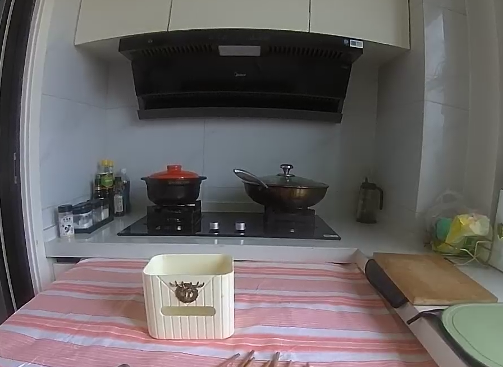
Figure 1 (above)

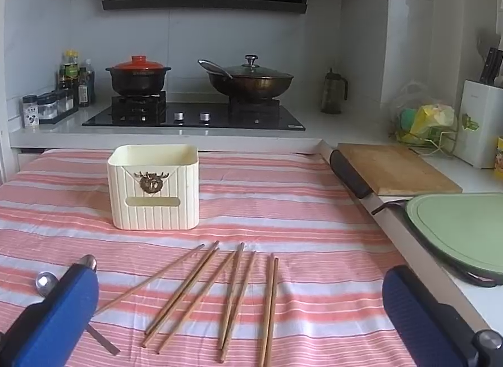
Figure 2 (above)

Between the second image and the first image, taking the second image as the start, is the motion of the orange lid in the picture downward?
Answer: Yes
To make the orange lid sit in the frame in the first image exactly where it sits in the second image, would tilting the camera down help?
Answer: Yes
